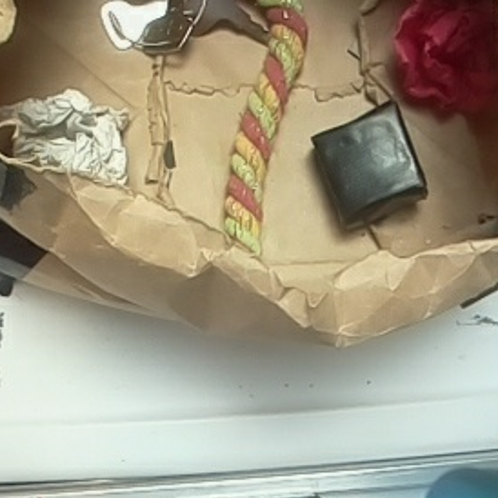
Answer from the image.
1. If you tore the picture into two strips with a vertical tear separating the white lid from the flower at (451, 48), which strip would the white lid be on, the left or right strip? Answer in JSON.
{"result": "left"}
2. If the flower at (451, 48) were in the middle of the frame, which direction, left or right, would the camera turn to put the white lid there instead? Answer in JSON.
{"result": "left"}
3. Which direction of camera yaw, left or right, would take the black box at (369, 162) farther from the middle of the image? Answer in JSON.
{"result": "left"}
